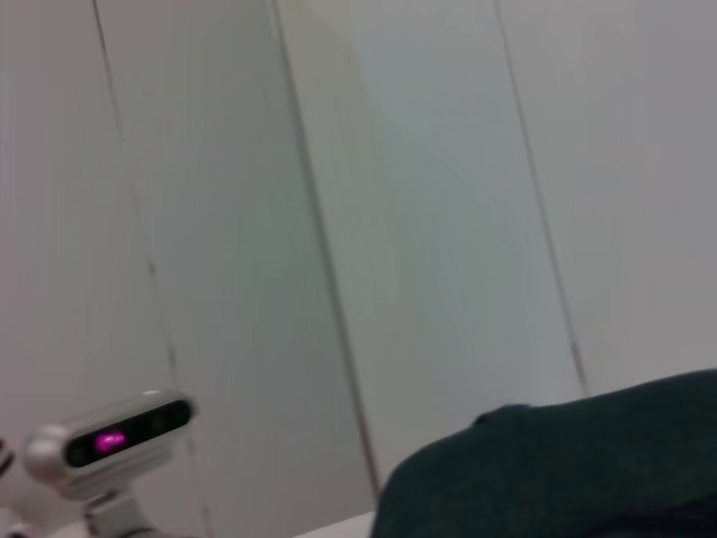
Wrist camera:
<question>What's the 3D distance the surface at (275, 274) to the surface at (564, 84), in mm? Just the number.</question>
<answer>782</answer>
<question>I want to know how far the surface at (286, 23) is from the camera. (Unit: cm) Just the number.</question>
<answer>126.9</answer>
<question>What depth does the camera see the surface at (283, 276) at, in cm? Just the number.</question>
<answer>130.9</answer>
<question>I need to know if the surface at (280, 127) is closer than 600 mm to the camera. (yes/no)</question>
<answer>no</answer>
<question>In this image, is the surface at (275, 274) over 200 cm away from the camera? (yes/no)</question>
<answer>no</answer>
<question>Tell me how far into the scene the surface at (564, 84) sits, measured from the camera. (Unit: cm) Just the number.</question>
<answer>63.1</answer>
